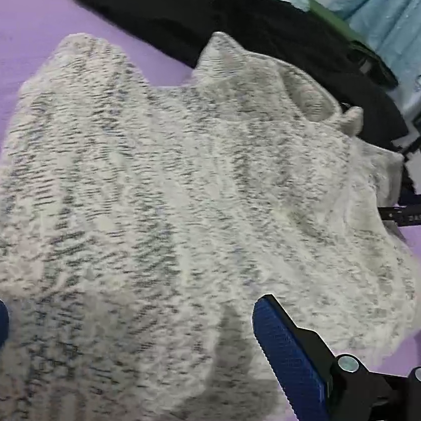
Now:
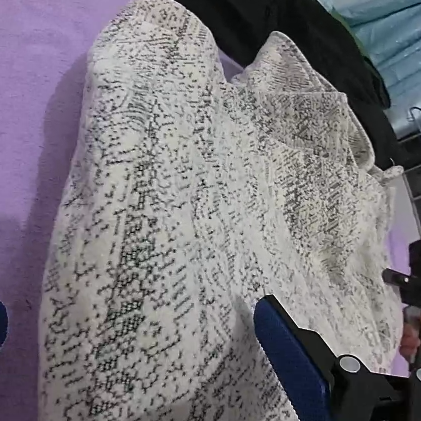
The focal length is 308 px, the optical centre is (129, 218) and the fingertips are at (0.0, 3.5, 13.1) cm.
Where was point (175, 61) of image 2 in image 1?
[82, 73]
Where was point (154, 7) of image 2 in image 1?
[71, 41]
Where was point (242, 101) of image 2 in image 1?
[186, 98]
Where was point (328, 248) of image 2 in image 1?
[288, 200]
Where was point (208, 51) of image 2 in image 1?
[114, 60]
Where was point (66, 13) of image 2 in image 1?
[32, 66]
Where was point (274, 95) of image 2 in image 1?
[213, 83]
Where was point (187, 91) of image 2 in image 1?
[88, 90]
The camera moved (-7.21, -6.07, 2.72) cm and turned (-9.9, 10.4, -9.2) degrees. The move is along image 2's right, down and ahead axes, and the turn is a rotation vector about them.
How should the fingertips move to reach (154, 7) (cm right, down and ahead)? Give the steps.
Same point in image 1: (71, 41)
Lens distortion: too large to triangulate
Estimated depth ~ 14.4 cm
Right of the camera ~ 1.4 cm
Down from the camera ~ -11.9 cm
From the fingertips = (right, down, depth) - fingertips = (1.4, -11.9, 14.4) - (0.0, 3.5, 13.1) = (1.4, -15.4, 1.3) cm
Between the fingers? no
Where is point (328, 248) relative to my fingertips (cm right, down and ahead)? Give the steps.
Same point in image 1: (288, 200)
Lens distortion: too large to triangulate
Estimated depth ~ 21.1 cm
Right of the camera ~ 16.1 cm
Down from the camera ~ 2.4 cm
From the fingertips = (right, down, depth) - fingertips = (16.1, 2.4, 21.1) - (0.0, 3.5, 13.1) = (16.1, -1.1, 8.0) cm
Between the fingers? no
